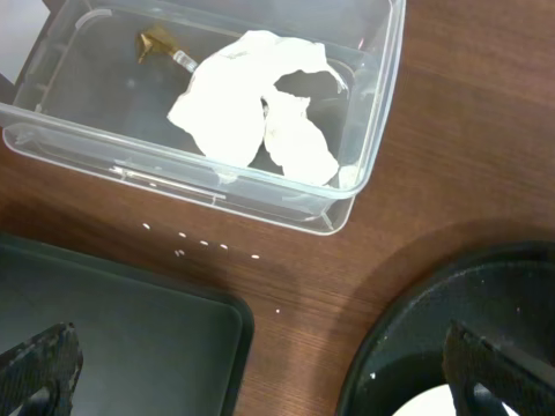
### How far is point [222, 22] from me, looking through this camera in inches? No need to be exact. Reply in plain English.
That's 15 inches.

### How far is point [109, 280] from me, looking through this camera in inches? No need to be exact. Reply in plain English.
That's 12 inches.

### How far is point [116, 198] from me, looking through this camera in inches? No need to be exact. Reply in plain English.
That's 13 inches.

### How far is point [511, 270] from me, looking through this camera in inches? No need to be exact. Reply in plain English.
That's 13 inches.

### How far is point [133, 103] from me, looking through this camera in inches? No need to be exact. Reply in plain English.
That's 14 inches.

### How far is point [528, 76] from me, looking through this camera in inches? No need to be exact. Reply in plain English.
That's 15 inches.

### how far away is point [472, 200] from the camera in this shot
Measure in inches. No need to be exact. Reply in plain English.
The depth is 14 inches.

